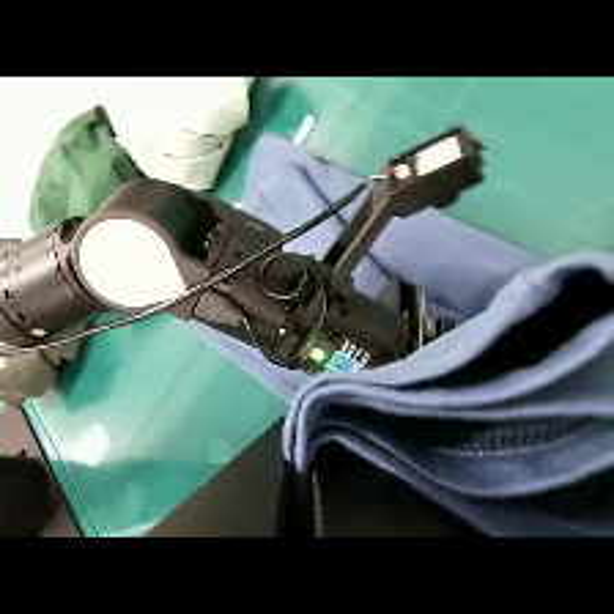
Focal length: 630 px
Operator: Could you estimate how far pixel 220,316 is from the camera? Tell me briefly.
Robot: 34 cm from the camera.
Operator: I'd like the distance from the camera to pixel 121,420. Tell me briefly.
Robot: 66 cm.
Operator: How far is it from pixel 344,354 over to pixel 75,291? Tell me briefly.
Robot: About 15 cm, straight-line.
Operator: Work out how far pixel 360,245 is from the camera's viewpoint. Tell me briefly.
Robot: 32 cm from the camera.
